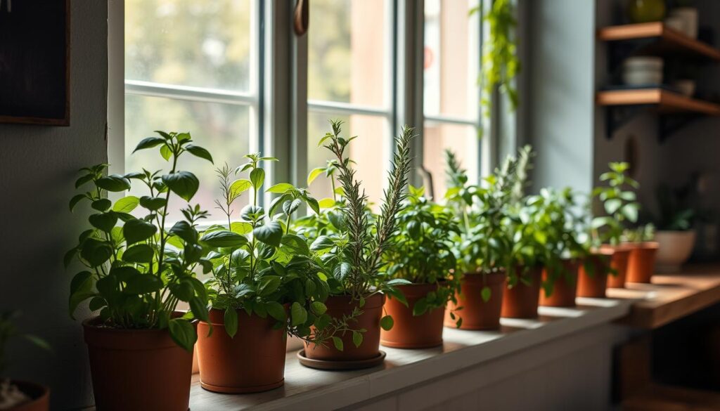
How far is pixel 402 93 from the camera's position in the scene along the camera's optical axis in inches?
83.5

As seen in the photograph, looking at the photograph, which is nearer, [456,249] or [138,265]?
[138,265]

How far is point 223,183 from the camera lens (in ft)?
4.45

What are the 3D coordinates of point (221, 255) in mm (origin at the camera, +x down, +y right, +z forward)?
(89, -248, 1325)

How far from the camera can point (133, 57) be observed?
4.85ft

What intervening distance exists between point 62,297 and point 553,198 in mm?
1514

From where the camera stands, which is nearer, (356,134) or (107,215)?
(107,215)

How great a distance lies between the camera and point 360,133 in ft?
6.68

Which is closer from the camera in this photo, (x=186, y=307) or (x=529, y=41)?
(x=186, y=307)

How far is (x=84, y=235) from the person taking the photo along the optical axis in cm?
117

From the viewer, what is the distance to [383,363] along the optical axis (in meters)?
1.52

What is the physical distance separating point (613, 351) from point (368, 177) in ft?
3.64

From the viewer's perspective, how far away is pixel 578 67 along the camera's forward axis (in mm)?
2637

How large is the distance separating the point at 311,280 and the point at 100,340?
14.3 inches

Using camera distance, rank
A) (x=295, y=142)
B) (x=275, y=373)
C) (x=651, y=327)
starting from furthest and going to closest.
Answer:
(x=651, y=327)
(x=295, y=142)
(x=275, y=373)

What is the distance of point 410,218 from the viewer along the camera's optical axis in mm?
1593

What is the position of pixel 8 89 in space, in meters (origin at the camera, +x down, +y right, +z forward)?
(-0.17, -0.52, 1.11)

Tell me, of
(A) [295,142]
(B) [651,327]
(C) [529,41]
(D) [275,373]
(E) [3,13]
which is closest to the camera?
(E) [3,13]

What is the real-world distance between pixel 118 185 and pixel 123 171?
0.26 meters

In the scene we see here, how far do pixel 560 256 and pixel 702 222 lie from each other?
4.61ft

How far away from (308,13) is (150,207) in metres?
0.80

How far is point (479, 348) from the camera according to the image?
172cm

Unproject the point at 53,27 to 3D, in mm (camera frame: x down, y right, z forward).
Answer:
(-278, -478, 1161)
